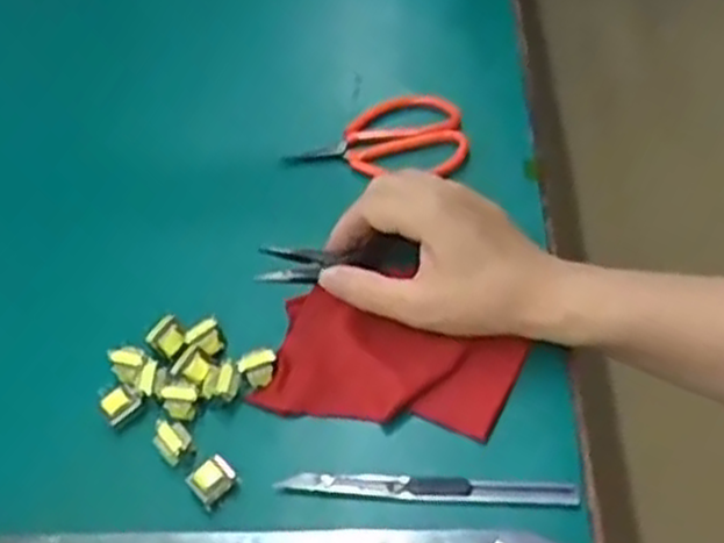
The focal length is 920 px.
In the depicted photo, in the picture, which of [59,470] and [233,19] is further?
[59,470]

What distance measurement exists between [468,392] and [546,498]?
64 millimetres

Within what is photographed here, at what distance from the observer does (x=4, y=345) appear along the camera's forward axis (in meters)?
0.862

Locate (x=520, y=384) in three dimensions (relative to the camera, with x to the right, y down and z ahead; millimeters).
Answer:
(80, 57, 465)

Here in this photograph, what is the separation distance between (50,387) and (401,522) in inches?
20.88

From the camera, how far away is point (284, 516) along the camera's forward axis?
453 millimetres

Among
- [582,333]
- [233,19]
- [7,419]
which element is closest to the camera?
[582,333]

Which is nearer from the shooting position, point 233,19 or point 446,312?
point 446,312

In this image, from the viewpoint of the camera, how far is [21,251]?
84.3 centimetres

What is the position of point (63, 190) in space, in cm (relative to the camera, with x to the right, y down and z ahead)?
(-26.6, -7.2, 81.7)

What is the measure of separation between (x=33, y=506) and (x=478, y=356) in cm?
58.6

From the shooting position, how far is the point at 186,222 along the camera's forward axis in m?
0.799

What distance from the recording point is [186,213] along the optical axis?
79.6 centimetres

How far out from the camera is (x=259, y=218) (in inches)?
30.32

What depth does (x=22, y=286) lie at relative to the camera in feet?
2.789

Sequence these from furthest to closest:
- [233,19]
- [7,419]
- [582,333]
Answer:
[7,419]
[233,19]
[582,333]

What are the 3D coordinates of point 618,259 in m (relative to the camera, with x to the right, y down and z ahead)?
(0.633, -0.029, 2.267)

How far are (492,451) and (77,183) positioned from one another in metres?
0.505

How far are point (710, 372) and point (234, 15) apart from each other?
497 millimetres

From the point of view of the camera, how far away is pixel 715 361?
0.439 metres

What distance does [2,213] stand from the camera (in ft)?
2.734

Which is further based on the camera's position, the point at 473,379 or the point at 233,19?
the point at 233,19

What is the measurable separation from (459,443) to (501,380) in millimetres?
38
